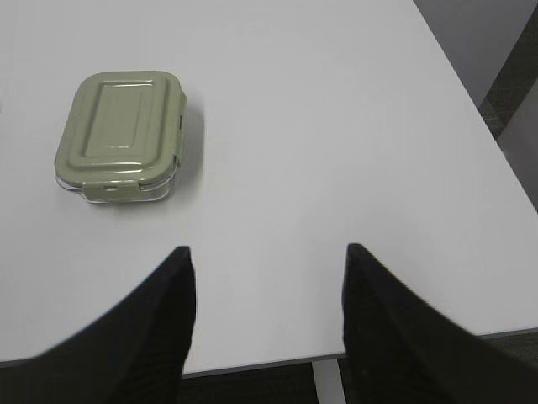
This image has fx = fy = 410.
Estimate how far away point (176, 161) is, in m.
0.366
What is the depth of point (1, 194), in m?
0.392
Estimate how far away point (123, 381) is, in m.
0.062
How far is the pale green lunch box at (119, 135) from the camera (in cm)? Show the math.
Physical size ≈ 10.0 cm
Edge pixels: (64, 130), (181, 142)
Apparent size = √((181 - 64)² + (142 - 130)²) = 118 px
Distance = focal length × physical size / apparent size = 410 × 10.0 / 118 = 34.7 cm
